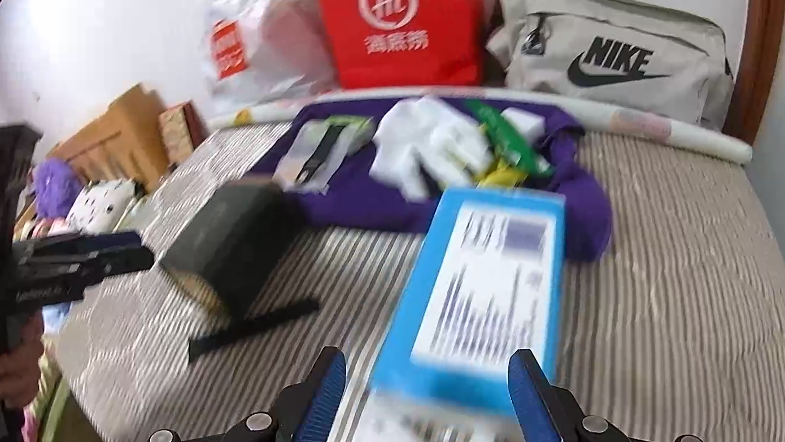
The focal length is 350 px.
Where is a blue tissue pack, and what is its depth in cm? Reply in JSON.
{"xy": [481, 295], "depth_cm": 18.6}
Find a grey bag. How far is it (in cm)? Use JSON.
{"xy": [566, 40], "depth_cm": 34.9}
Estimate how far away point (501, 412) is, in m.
0.147
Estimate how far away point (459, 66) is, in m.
0.446
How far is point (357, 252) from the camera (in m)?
0.301
